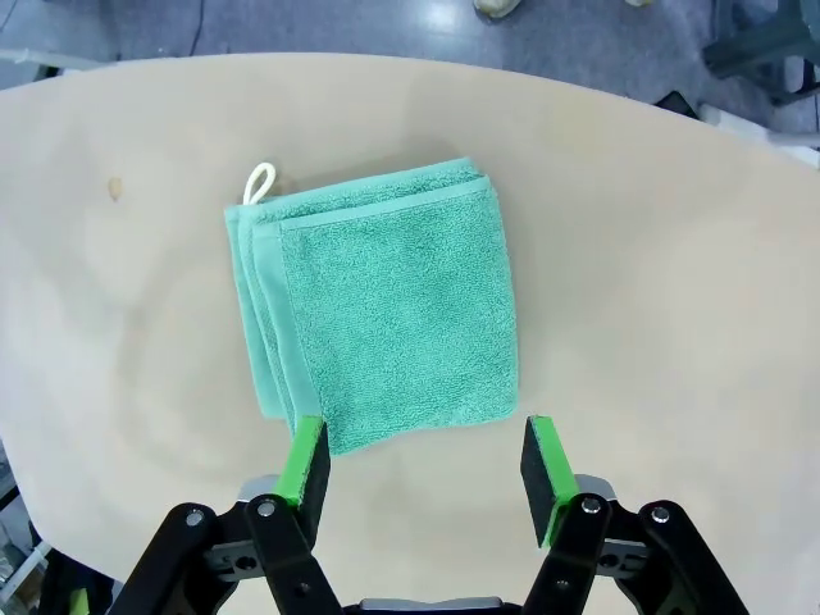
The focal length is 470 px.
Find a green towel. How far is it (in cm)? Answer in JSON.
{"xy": [386, 301], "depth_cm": 29.7}
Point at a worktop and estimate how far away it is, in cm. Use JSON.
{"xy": [666, 256], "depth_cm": 29.3}
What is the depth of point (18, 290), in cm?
34.9
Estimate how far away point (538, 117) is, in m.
0.275
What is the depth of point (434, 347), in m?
0.301
